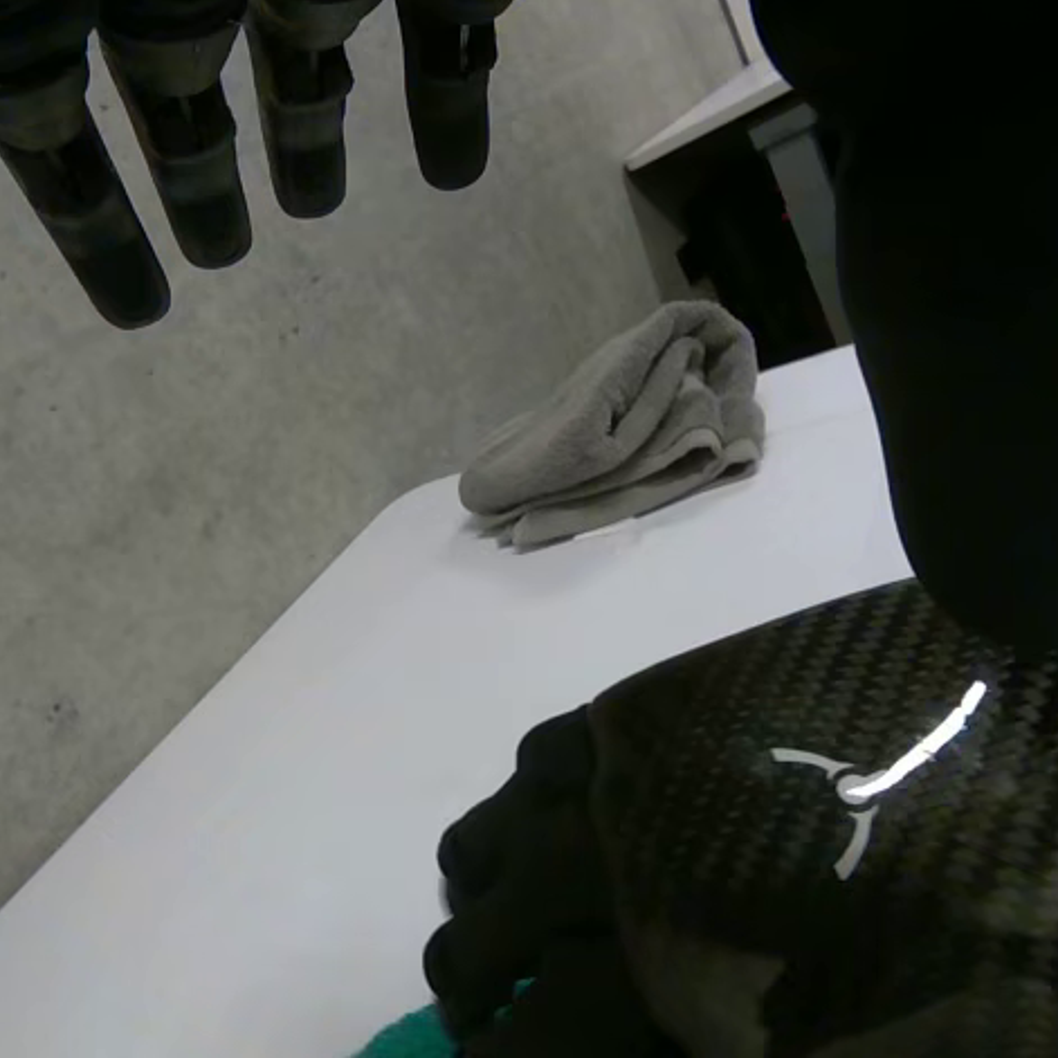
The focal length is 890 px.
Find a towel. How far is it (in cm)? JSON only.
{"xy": [659, 418], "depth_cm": 60.4}
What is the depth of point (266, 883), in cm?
45.6
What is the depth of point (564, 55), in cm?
156.1
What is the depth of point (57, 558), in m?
0.678
